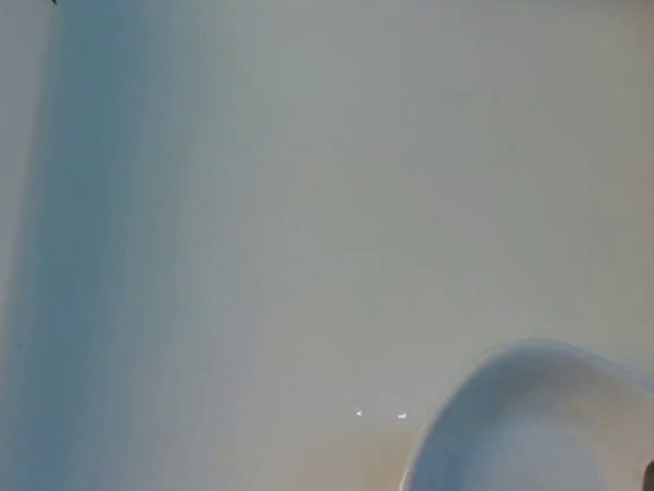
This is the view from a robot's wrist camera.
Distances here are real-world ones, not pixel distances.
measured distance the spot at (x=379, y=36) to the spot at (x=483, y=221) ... 11.7 cm.
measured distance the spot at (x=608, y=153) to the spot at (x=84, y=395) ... 27.8 cm.
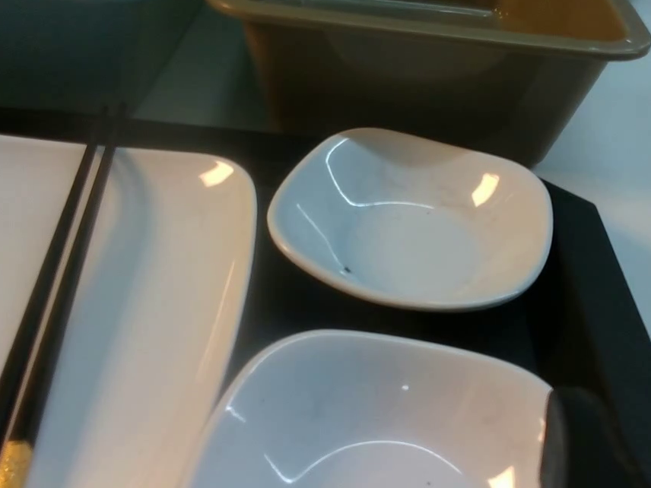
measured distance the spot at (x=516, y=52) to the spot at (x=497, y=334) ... 12.6 cm.
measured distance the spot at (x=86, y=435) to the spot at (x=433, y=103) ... 21.6 cm.
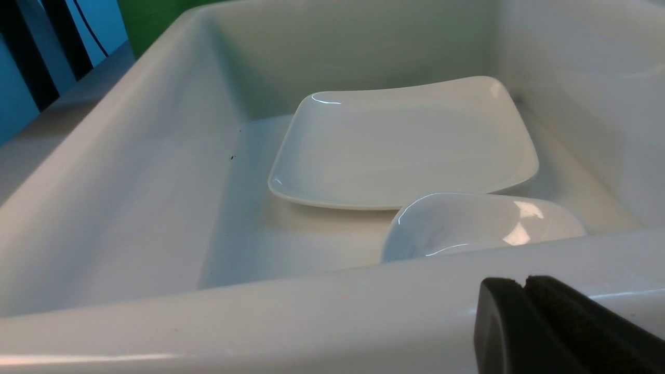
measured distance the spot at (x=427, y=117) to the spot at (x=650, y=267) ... 41.0 cm.
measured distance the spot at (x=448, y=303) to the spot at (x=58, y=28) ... 95.7 cm.
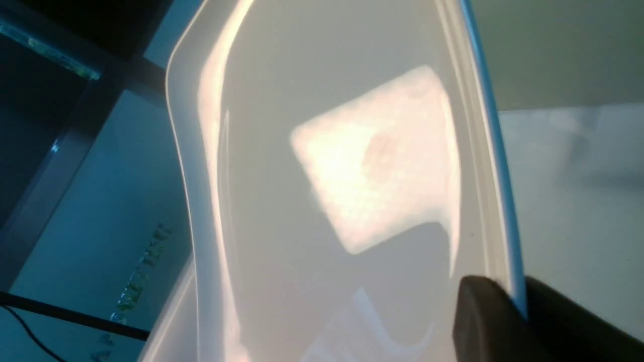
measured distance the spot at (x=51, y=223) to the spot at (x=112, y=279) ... 25.3 cm.
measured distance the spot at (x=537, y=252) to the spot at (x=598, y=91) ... 13.2 cm.
